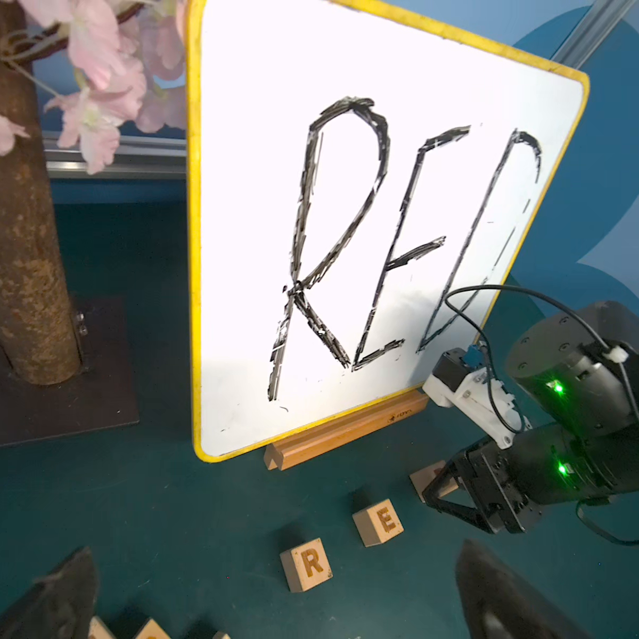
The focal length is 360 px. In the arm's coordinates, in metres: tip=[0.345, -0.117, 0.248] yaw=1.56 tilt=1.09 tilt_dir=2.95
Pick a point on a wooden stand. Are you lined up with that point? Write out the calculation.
Wooden stand: pixel (306, 444)
Where the gripper would land if lowered straight down: (176, 587)
Gap right in the picture ≈ 0.091 m
Gap up in the picture ≈ 0.097 m
Picture right, in the arm's axes = (cos(yaw), sin(yaw)) = (cos(1.56), sin(1.56)) = (0.011, 1.000)
Picture up, in the arm's axes = (-sin(yaw), cos(yaw)) = (-1.000, 0.011)
Move = gap right * picture right + gap up * picture up = 0.091 * (0.011, 1.000) + 0.097 * (-1.000, 0.011) = (-0.096, 0.092) m
Target = tip + move = (0.345, -0.117) + (-0.096, 0.092) = (0.249, -0.025) m
Length of the move = sqrt((-0.096)^2 + 0.092^2) = 0.133 m
Lined up (within 0.02 m)? 0.133 >= 0.02, so no
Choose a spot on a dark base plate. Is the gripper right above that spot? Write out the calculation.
Dark base plate: pixel (1, 411)
Where the gripper would land if lowered straight down: (176, 587)
Gap right in the picture ≈ -0.159 m
Gap up in the picture ≈ 0.115 m
Picture right, in the arm's axes = (cos(yaw), sin(yaw)) = (cos(1.56), sin(1.56)) = (0.011, 1.000)
Picture up, in the arm's axes = (-sin(yaw), cos(yaw)) = (-1.000, 0.011)
Move = gap right * picture right + gap up * picture up = -0.159 * (0.011, 1.000) + 0.115 * (-1.000, 0.011) = (-0.117, -0.158) m
Target = tip + move = (0.345, -0.117) + (-0.117, -0.158) = (0.228, -0.275) m
Length of the move = sqrt((-0.117)^2 + (-0.158)^2) = 0.197 m
Lined up (within 0.02 m)? 0.197 >= 0.02, so no
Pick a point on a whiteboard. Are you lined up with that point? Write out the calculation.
Whiteboard: pixel (382, 131)
Where the gripper would land if lowered straight down: (176, 587)
Gap right in the picture ≈ 0.064 m
Gap up in the picture ≈ 0.207 m
Picture right, in the arm's axes = (cos(yaw), sin(yaw)) = (cos(1.56), sin(1.56)) = (0.011, 1.000)
Picture up, in the arm's axes = (-sin(yaw), cos(yaw)) = (-1.000, 0.011)
Move = gap right * picture right + gap up * picture up = 0.064 * (0.011, 1.000) + 0.207 * (-1.000, 0.011) = (-0.206, 0.066) m
Target = tip + move = (0.345, -0.117) + (-0.206, 0.066) = (0.139, -0.051) m
Length of the move = sqrt((-0.206)^2 + 0.066^2) = 0.216 m
Lined up (within 0.02 m)? 0.216 >= 0.02, so no
